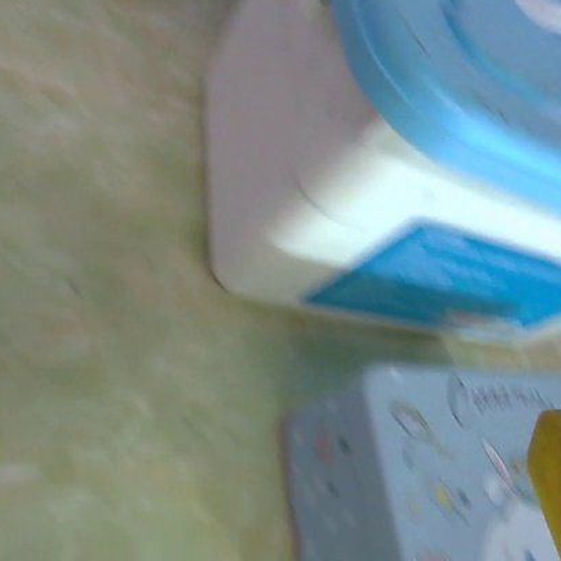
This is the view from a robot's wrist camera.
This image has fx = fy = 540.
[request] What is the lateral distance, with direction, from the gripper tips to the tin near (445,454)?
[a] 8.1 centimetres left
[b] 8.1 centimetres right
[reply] b
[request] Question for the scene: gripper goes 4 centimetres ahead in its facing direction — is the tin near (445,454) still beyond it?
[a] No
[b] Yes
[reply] b
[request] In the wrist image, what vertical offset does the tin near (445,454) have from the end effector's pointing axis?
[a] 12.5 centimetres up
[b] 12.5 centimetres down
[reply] b
